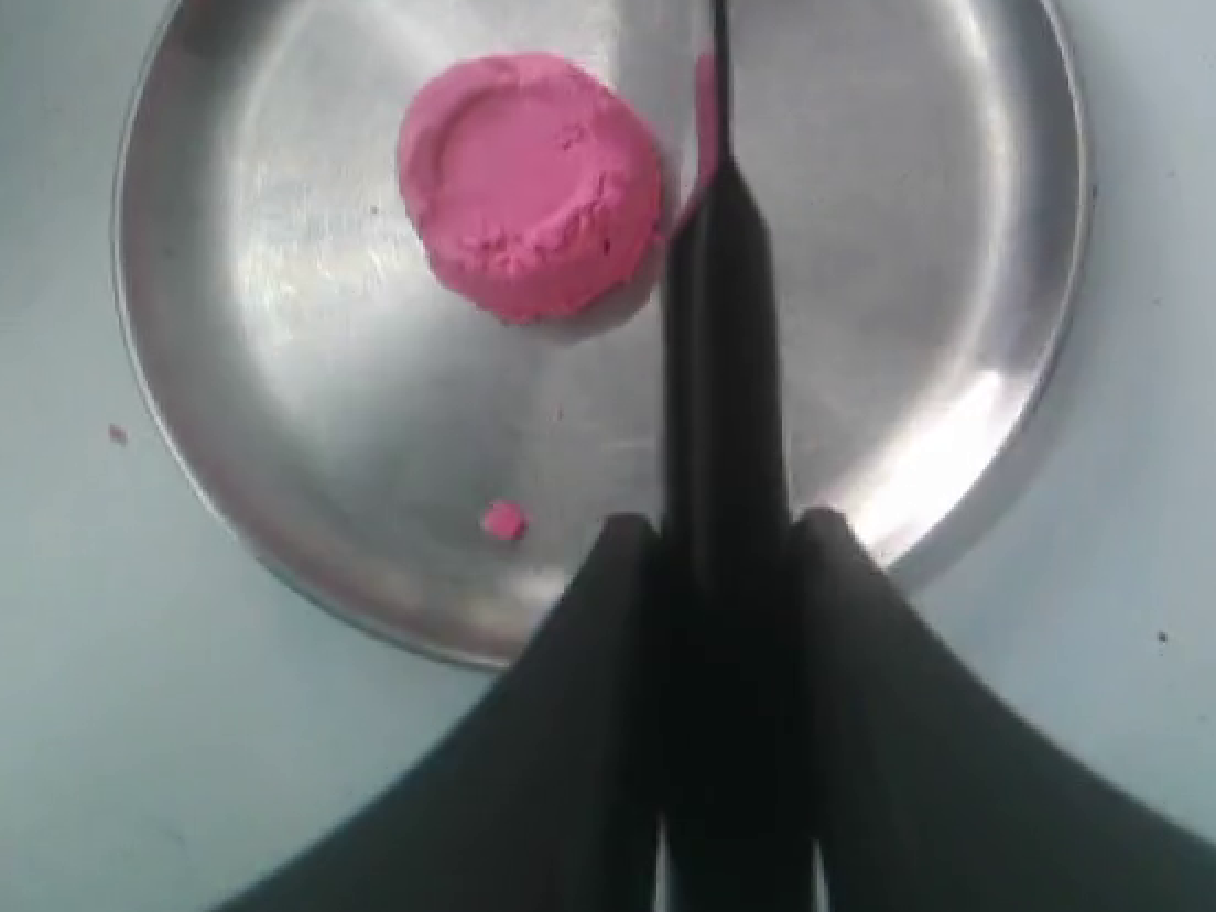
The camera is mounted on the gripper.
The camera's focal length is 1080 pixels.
Query: Tell me the width of the dough at <529, 183> in the real world. Use millimetres.
Result: The estimated width of the dough at <529, 183> is 68 millimetres.
Query: Looking at this photo, what's the depth of the pink crumb at <503, 525> in millimetres?
Result: The depth of the pink crumb at <503, 525> is 290 millimetres.
Query: Checking: how far is the dough at <529, 183> from my camera right now in millimetres?
Result: The dough at <529, 183> has a depth from the camera of 283 millimetres.
Query: What's the camera's distance to the plate at <926, 221> in millimetres?
Result: By my estimate, the plate at <926, 221> is 295 millimetres from the camera.
